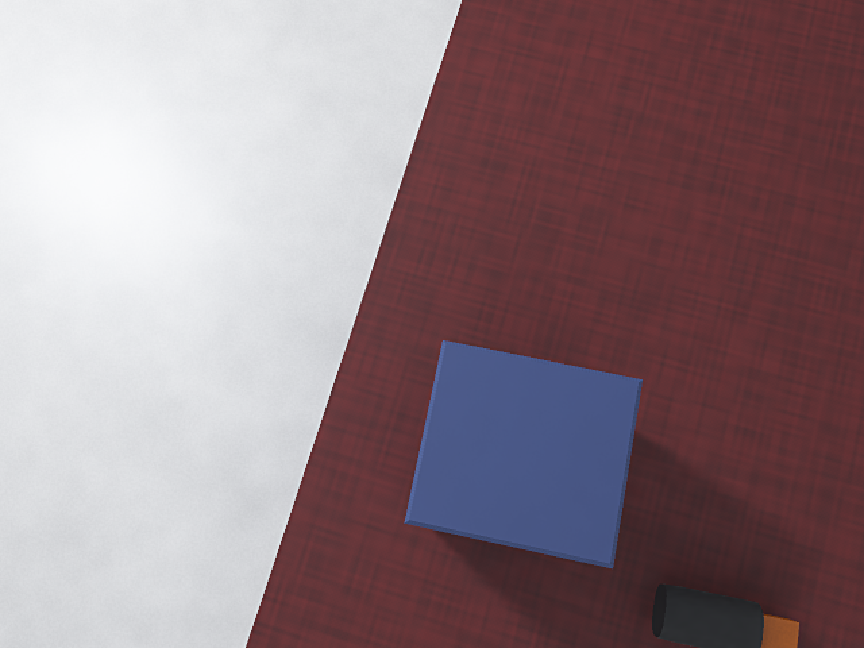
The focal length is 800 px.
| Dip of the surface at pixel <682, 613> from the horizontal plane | 3 deg |
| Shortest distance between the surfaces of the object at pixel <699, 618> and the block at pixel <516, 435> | 1.2 in |
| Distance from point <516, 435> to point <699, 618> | 4.2 in |
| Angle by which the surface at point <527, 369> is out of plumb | 90 deg |
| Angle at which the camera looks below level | 78 deg |
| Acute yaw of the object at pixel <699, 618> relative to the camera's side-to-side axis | 11 deg |
